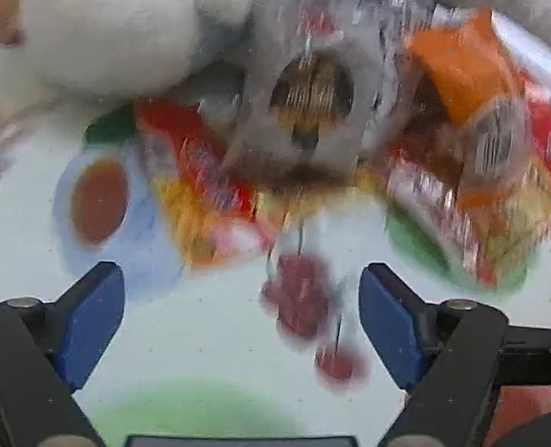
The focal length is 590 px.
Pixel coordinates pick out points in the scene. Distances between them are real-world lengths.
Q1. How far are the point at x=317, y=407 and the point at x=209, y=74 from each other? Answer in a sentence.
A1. That's roughly 204 mm.

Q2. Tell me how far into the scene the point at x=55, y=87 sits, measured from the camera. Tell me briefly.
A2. Around 297 mm.

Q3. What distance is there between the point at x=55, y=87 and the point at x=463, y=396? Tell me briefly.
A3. Best guess: 281 mm.

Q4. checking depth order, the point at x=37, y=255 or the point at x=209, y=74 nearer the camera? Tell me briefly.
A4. Looks like the point at x=37, y=255.

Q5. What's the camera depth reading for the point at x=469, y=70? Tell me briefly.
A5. 311 mm from the camera.

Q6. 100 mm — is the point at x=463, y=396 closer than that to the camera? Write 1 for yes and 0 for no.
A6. 1

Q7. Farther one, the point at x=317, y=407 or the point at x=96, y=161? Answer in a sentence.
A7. The more distant is the point at x=96, y=161.

